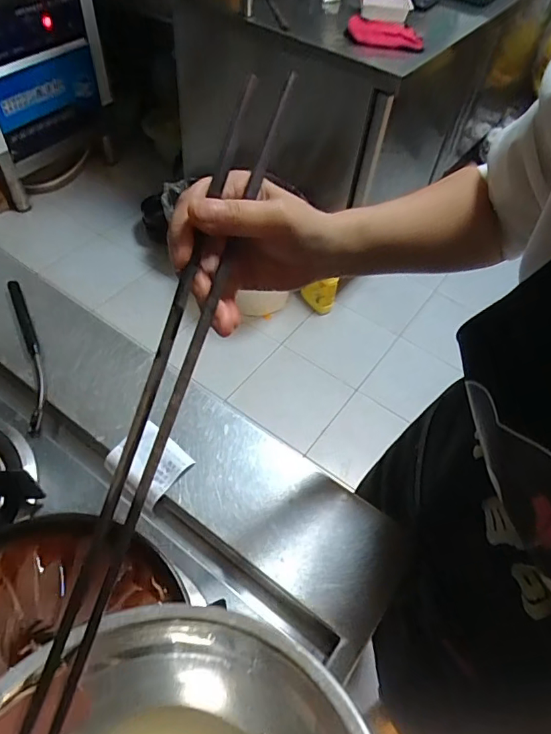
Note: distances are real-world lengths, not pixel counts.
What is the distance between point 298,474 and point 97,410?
2.953 feet

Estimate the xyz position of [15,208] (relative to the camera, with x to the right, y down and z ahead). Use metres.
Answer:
(-1.028, -0.625, 1.924)

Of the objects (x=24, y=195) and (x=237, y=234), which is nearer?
(x=237, y=234)

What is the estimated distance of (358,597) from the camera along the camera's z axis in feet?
1.524

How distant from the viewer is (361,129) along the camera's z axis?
1.674m

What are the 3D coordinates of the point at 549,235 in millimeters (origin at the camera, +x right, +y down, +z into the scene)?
(164, -79, 297)

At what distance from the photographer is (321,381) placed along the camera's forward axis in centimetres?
156.3

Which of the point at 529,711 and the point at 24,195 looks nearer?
the point at 529,711

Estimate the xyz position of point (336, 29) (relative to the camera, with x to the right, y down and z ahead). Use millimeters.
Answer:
(184, -1018, 1490)

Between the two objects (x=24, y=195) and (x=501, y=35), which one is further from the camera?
(x=501, y=35)

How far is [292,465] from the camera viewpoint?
1.398 meters

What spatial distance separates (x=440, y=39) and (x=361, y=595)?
4.734 feet

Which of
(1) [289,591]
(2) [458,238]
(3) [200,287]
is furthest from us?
(1) [289,591]

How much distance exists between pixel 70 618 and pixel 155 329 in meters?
1.543

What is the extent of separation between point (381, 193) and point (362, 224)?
1.639m

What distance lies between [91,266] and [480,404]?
167.7 cm

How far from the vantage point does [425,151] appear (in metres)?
1.959

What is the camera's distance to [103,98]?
1.933 metres

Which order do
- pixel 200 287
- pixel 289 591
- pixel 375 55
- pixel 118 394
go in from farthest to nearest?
pixel 375 55 > pixel 118 394 > pixel 289 591 > pixel 200 287

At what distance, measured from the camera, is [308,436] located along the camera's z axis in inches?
57.21

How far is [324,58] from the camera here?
1.221 m

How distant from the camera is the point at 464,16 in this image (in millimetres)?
1450

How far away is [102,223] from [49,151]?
307 mm
